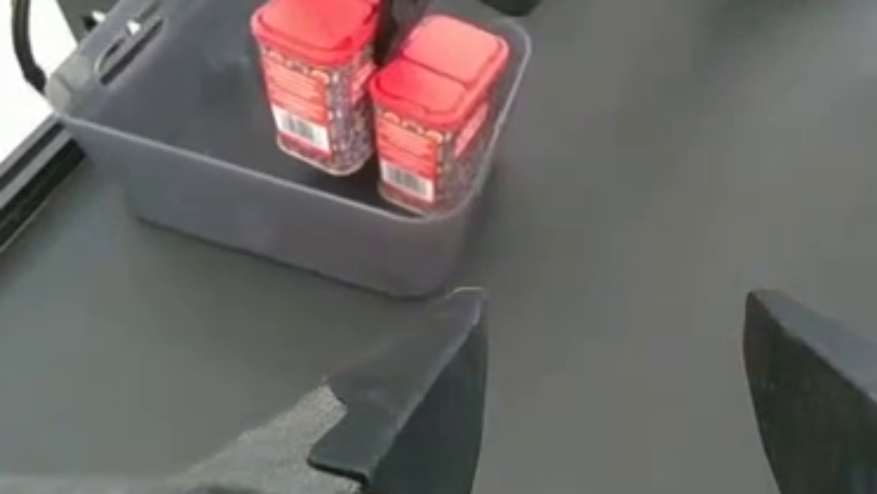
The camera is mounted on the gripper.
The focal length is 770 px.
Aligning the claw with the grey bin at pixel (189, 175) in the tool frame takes 17 centimeters to the left and 5 centimeters down.
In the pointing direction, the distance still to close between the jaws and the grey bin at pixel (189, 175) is 22 centimeters.
